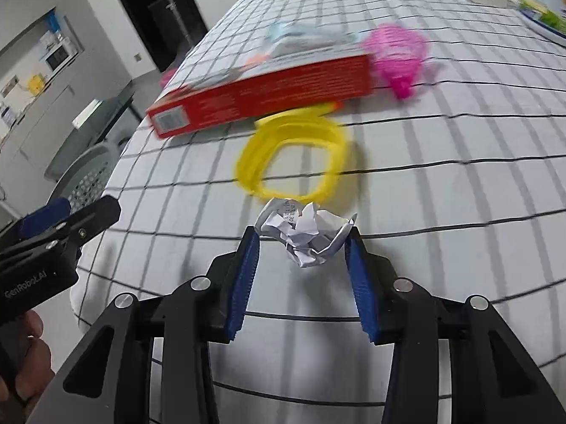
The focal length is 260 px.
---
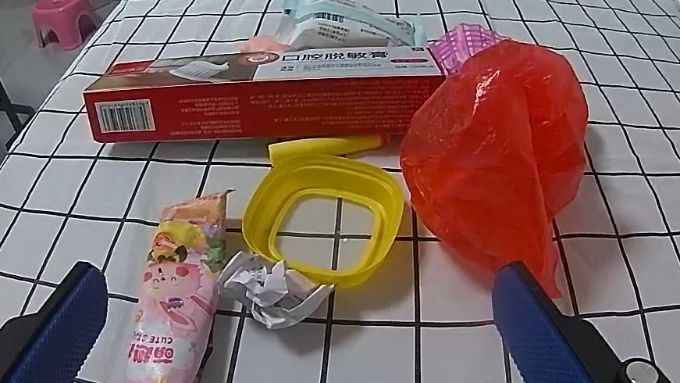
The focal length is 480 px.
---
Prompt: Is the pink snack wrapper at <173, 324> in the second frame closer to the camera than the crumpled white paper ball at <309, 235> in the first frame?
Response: Nope

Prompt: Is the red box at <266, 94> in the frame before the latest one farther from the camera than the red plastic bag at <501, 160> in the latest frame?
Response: Yep

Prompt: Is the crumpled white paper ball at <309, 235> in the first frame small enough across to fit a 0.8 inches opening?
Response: Nope

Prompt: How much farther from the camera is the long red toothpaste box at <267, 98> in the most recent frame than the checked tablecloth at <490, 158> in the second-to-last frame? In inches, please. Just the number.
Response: 4.5

